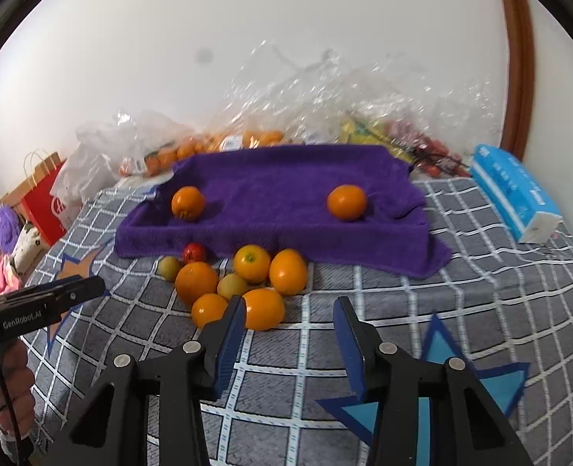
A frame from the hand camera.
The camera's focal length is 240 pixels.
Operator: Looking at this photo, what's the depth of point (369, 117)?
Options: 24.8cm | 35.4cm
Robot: 35.4cm
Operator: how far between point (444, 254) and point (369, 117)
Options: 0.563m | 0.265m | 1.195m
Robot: 0.265m
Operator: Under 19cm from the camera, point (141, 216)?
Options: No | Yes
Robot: No
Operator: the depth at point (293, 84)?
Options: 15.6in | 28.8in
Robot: 15.6in
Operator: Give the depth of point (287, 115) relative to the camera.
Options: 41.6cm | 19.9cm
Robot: 41.6cm
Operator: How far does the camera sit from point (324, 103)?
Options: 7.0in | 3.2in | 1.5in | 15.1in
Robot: 15.1in
